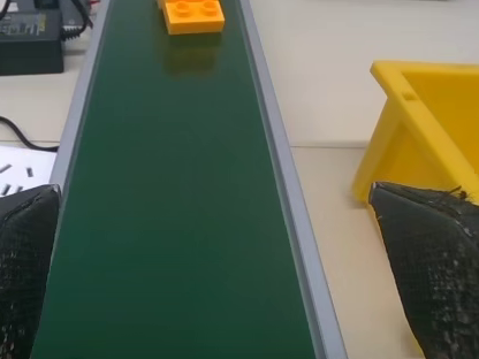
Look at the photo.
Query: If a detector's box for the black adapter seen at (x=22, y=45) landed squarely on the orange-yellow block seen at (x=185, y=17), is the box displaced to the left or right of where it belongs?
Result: right
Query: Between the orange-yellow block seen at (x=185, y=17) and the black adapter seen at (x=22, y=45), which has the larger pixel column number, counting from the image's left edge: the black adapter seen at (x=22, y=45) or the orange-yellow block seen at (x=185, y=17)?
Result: the orange-yellow block
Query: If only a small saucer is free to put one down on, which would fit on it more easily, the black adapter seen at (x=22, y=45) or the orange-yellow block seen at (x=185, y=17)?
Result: the orange-yellow block
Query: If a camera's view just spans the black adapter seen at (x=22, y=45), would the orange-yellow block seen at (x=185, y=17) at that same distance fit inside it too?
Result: yes
